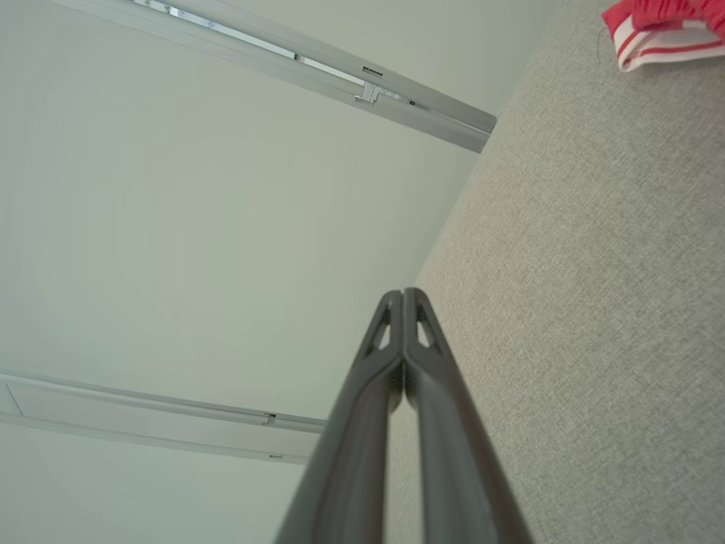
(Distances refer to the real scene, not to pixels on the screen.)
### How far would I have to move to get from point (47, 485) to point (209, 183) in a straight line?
around 98.1 centimeters

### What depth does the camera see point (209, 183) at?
around 74.9 centimeters

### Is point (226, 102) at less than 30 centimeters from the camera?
nope

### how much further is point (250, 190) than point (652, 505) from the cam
around 62.2 centimeters

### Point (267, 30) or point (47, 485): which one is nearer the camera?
point (267, 30)

